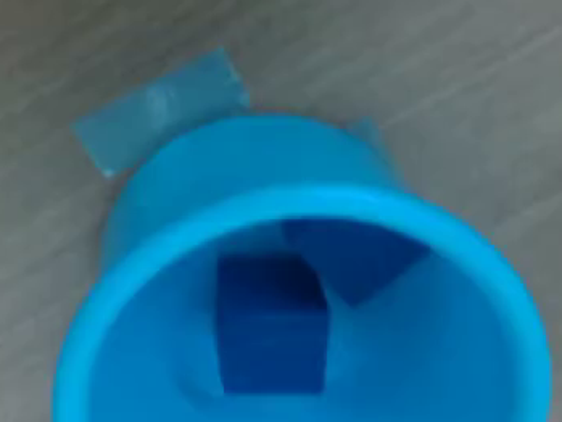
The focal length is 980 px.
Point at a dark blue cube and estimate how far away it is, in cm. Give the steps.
Location: (271, 300)
Endpoints: (272, 256), (272, 393)
Span in pixels = 393 − 256 = 137 px
True span ≈ 3.4 cm
Depth = focal length × true span ÷ span in pixels = 980 × 3.4 ÷ 137 = 24.3 cm
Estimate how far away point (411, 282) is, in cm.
25.3
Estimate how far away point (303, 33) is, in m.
0.246
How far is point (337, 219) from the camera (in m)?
0.229
